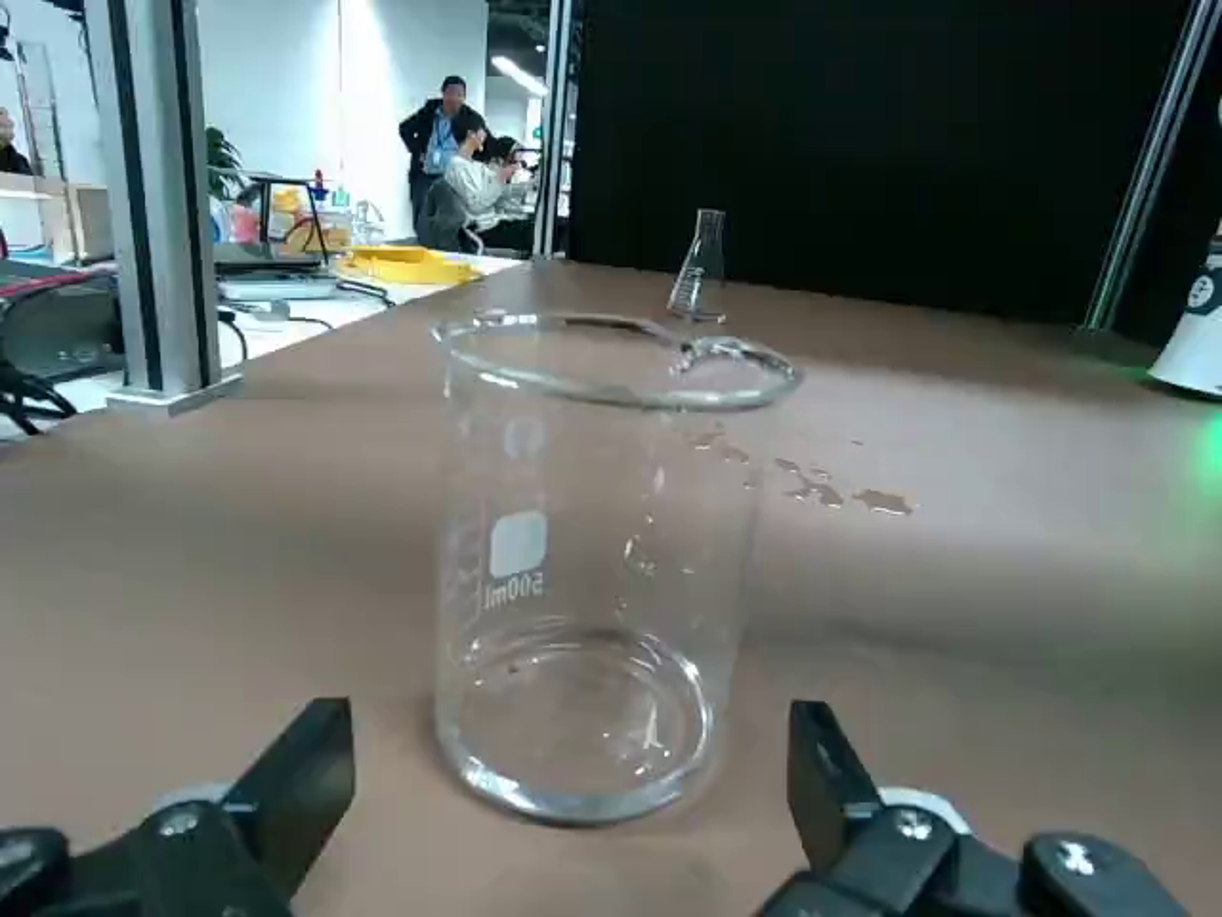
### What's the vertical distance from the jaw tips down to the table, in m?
0.055

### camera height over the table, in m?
0.159

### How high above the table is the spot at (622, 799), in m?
0.000

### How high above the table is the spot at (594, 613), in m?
0.053

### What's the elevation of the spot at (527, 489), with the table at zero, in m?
0.085

